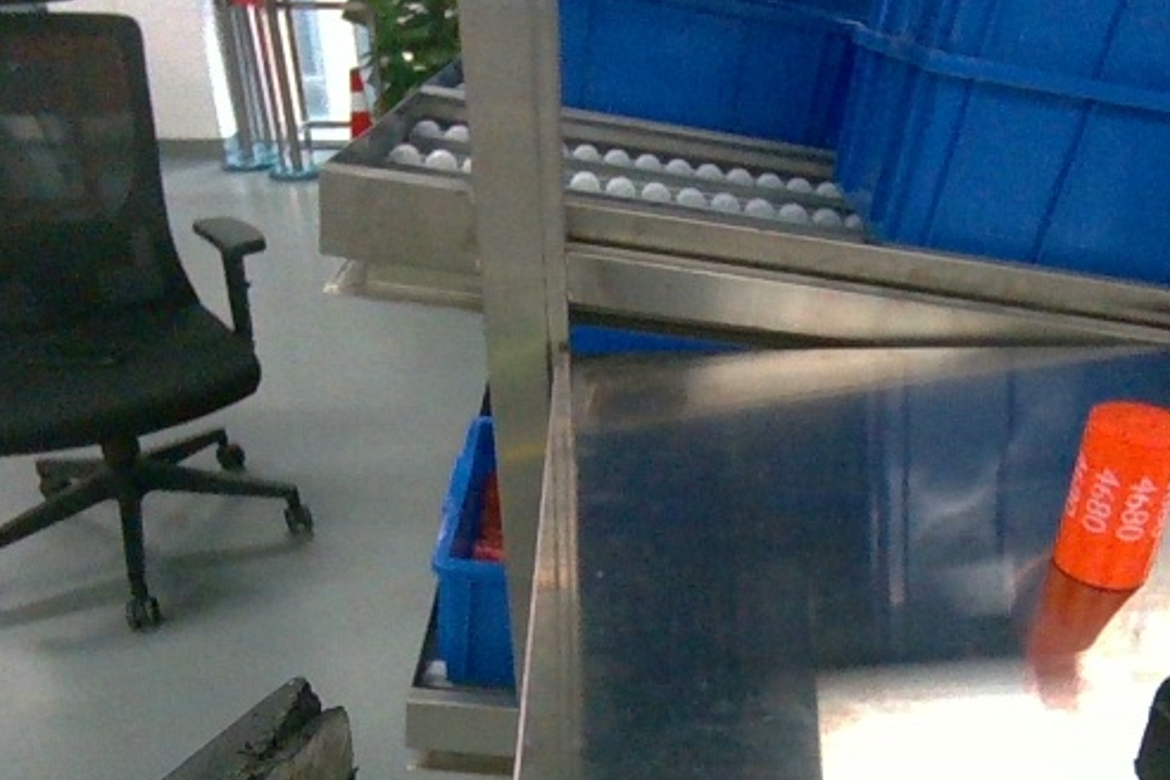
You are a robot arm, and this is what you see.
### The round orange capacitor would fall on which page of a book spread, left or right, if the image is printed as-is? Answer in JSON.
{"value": "right"}

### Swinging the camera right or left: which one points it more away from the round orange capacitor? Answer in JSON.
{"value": "left"}

